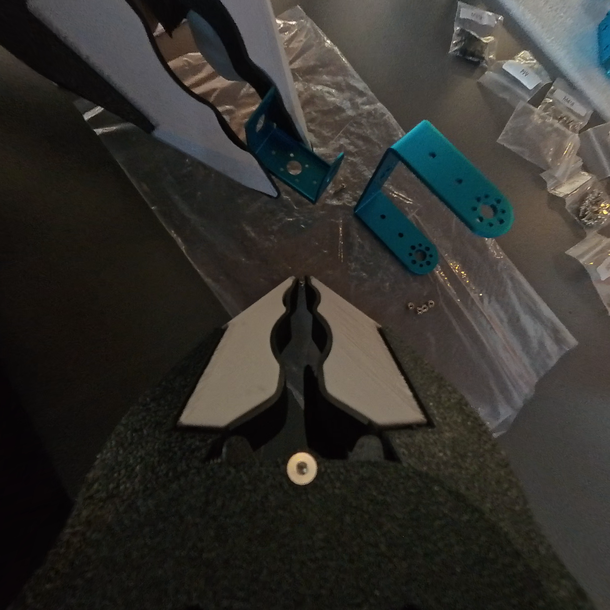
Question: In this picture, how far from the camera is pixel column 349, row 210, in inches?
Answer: 6.7 in

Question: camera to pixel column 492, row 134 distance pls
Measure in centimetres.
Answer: 19.7 cm

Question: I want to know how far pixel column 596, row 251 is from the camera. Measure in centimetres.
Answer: 18.4 cm

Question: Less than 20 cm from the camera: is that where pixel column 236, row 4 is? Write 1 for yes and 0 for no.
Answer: 1

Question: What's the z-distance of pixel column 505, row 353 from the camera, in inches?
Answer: 6.6 in

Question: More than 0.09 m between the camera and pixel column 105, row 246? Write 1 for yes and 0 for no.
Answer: 1

